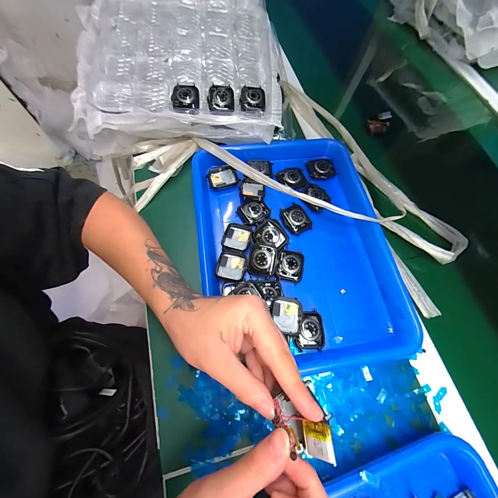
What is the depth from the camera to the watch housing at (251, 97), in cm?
36.5
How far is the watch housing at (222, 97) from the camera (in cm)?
35.9
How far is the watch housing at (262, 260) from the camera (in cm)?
31.5
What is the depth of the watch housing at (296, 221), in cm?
35.1
